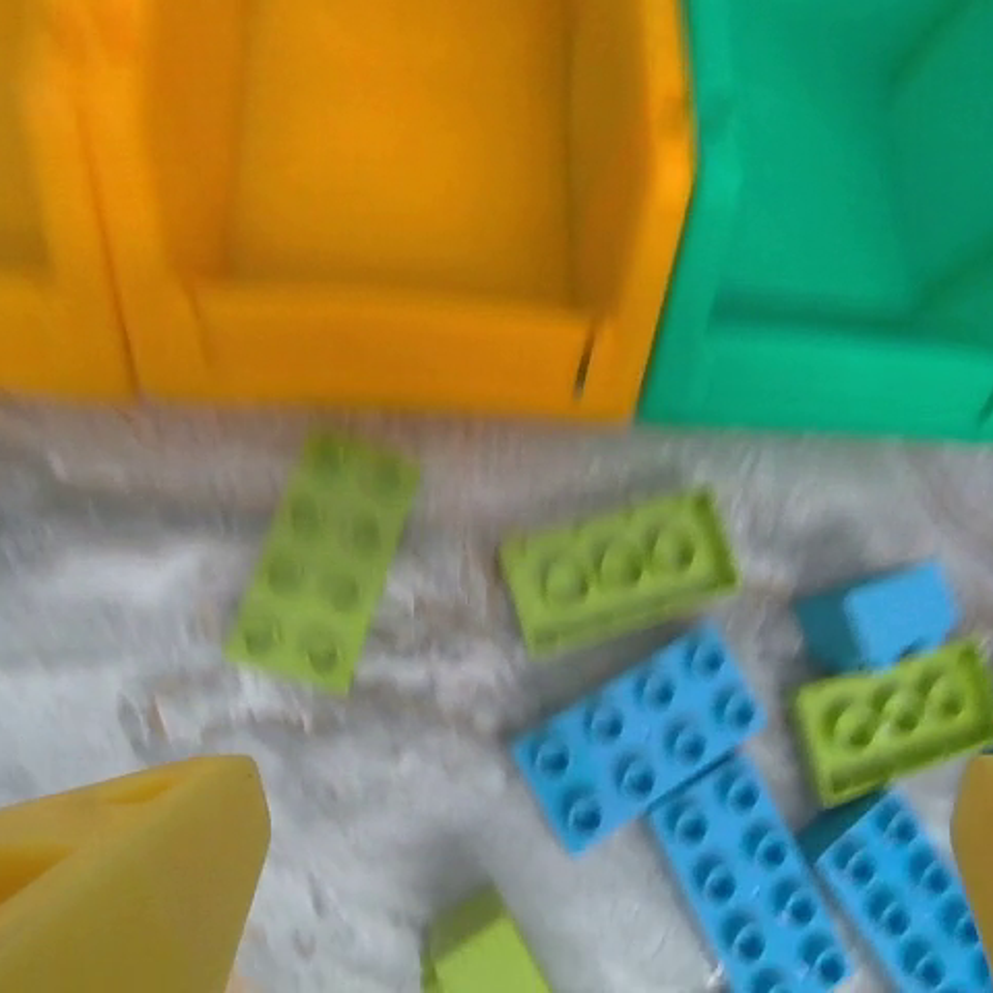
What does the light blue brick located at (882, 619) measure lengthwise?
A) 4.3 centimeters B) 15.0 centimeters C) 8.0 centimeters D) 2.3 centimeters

A

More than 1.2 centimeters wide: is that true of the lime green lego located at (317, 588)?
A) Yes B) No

A

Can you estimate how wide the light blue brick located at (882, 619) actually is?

2.3 centimeters.

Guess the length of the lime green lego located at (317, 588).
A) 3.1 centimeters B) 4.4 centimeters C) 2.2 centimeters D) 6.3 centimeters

D

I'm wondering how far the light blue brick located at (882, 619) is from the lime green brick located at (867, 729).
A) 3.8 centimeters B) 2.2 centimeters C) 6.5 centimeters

A

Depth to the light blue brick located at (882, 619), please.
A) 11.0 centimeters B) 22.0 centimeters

B

